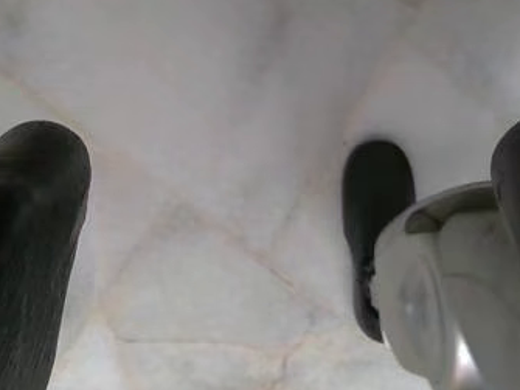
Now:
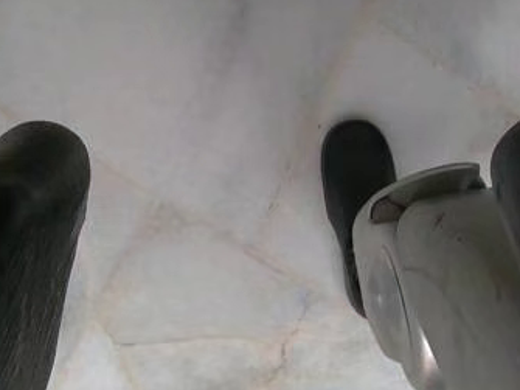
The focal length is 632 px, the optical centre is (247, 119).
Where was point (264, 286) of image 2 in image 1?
[272, 296]
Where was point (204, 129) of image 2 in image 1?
[229, 134]
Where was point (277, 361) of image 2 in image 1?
[277, 373]
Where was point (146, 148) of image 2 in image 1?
[170, 146]
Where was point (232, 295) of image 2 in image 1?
[239, 302]
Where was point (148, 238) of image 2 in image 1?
[162, 236]
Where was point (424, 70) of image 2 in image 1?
[453, 99]
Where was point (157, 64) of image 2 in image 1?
[190, 65]
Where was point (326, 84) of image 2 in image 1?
[355, 102]
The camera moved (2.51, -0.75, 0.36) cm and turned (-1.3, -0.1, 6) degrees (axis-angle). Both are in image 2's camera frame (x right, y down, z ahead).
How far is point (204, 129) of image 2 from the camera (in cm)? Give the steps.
In image 1: (229, 134)
Lens distortion: small
Without the rotation = (229, 134) rotated by (1.3, 0.1, -6) degrees = (231, 121)
Disparity in x = 231 − 204 = 27 px
Pixels from centre = 231 − 247 = -16 px
Depth = (focal length × move right − pixels from centre × move ahead) / disparity = (632 × 2.51 − (-16) × 0.36) / 27 = (1586.32 − (-5.76)) / 27 = 1592.08 / 27 = 59.0 cm
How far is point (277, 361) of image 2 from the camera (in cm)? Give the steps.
In image 1: (277, 373)
Lens distortion: small
Without the rotation = (277, 373) rotated by (1.3, 0.1, -6) degrees = (303, 352)
Disparity in x = 303 − 277 = 26 px
Pixels from centre = 303 − 247 = 56 px
Depth = (focal length × move right − pixels from centre × move ahead) / disparity = (632 × 2.51 − 56 × 0.36) / 26 = (1586.32 − 20.16) / 26 = 1566.16 / 26 = 60.2 cm
